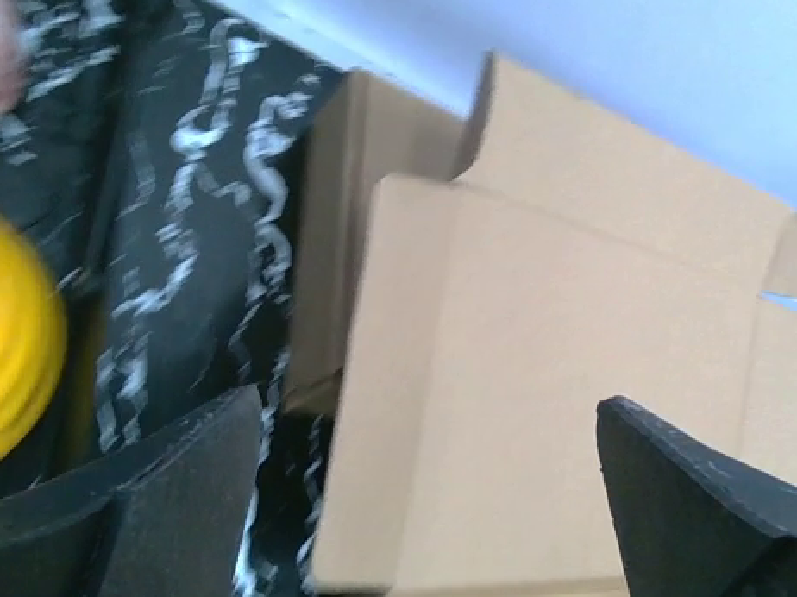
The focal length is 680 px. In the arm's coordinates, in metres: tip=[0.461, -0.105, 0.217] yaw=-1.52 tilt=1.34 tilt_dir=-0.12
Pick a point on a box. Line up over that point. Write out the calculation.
Box: pixel (589, 264)
Going straight down, the gripper lands at: (167, 514)
Error right in the image ≈ 0.159 m
Error up in the image ≈ 0.127 m
Image right, in the arm's axes = (cos(yaw), sin(yaw)) = (cos(-1.52), sin(-1.52)) = (0.051, -0.999)
Image up, in the arm's axes = (-sin(yaw), cos(yaw)) = (0.999, 0.051)
Move = error right × image right + error up × image up = 0.159 × (0.051, -0.999) + 0.127 × (0.999, 0.051) = (0.135, -0.152) m
Goal = tip + move = (0.461, -0.105) + (0.135, -0.152) = (0.596, -0.257) m
Distance to move = √(0.135² + (-0.152)²) = 0.203 m
Lined up already (within 0.02 m)? 0.203 ≥ 0.02, so no
